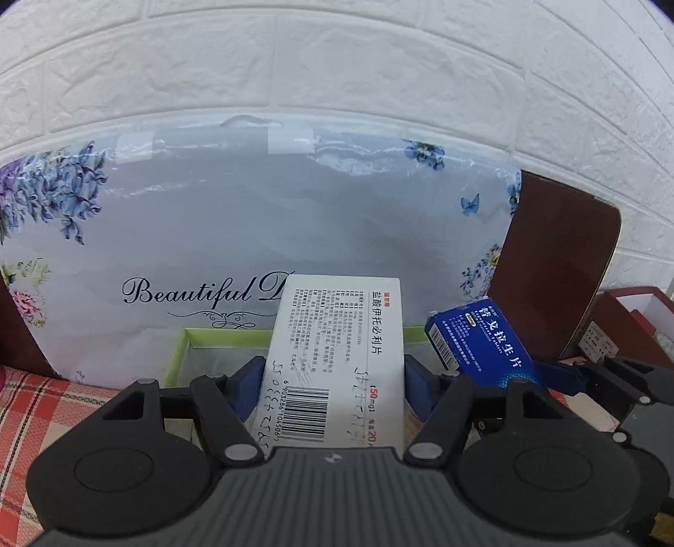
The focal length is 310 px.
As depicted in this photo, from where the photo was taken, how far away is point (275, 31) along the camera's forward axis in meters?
0.153

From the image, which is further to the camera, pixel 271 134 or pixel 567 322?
pixel 567 322

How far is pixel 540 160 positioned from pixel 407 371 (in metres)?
0.243

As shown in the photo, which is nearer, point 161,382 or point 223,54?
point 223,54

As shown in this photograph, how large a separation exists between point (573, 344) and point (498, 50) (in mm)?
441

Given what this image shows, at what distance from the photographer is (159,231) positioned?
0.638 feet

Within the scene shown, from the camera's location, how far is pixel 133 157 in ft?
0.538

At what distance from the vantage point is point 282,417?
12.0 cm

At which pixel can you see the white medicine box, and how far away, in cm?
[337, 353], 13.7 cm

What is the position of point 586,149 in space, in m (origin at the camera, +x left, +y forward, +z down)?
(-0.264, 0.223, -0.141)

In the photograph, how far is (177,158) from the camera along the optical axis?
17.2cm

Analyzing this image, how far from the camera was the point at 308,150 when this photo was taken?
0.607 feet

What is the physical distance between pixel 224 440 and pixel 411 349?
0.248m

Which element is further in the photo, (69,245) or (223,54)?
(69,245)

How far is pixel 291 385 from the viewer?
128 mm

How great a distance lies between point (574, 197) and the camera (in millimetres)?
231

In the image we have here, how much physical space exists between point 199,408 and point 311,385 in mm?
59

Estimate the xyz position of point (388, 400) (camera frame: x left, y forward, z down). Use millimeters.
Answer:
(-23, 123, 48)
